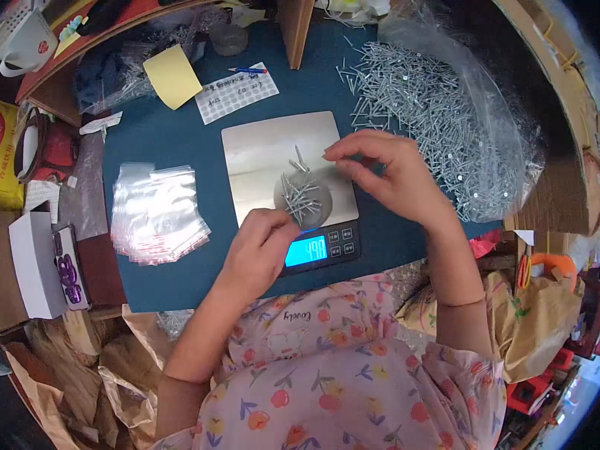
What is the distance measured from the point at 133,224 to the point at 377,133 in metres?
0.356

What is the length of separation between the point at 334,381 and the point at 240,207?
0.239 meters

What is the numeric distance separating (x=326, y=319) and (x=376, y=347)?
0.327 feet

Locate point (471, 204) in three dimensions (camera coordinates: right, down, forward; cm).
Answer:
(33.8, -3.9, 35.8)

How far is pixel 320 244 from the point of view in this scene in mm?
321

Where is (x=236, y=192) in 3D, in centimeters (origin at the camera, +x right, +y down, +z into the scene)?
(-8.0, -4.1, 28.6)

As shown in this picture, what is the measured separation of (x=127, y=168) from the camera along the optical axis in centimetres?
28.8

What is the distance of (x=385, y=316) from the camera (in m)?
0.400

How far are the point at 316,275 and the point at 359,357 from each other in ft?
0.458

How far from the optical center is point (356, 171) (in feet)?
0.713

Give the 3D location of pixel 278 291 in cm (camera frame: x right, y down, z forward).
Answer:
(-3.2, 10.2, 34.4)

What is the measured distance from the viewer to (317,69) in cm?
33.4

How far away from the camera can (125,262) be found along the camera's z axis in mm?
292

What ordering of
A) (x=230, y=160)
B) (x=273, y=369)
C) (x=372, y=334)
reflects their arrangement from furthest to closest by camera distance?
(x=372, y=334) > (x=230, y=160) > (x=273, y=369)

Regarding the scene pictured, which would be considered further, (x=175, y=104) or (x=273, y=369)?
(x=175, y=104)

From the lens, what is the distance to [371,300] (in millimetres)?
380

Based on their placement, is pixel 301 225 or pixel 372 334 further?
pixel 372 334

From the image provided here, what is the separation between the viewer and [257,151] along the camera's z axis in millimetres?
288

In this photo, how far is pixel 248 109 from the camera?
1.042ft

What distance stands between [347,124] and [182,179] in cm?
26.8

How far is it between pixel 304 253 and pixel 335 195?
9.1cm

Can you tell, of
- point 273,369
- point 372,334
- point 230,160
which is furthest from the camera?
point 372,334

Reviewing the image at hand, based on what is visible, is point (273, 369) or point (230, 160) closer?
point (273, 369)
